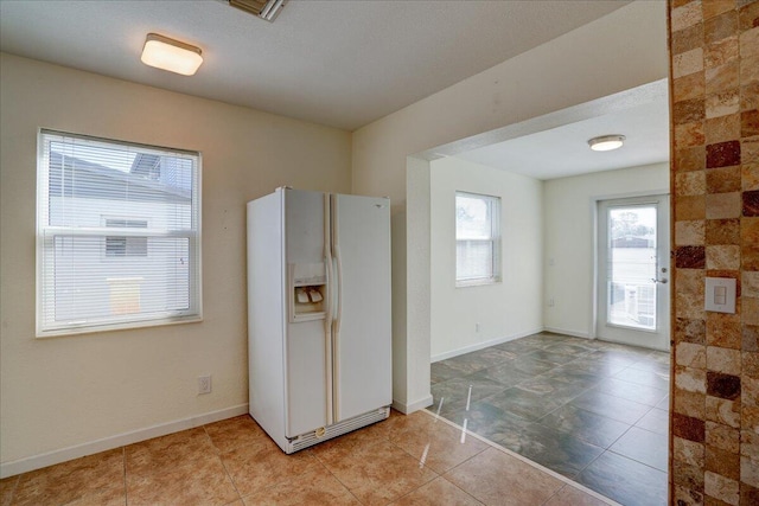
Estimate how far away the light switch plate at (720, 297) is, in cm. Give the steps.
Opposite edges: (720, 277), (720, 313)
Real size ≈ 12.0 cm
Size in pixels = 313 − 277 = 36 px
Focal length ≈ 350 px
Distance from the camera = focal length × real size ÷ size in pixels = 350 × 12.0 ÷ 36 = 116.7 cm
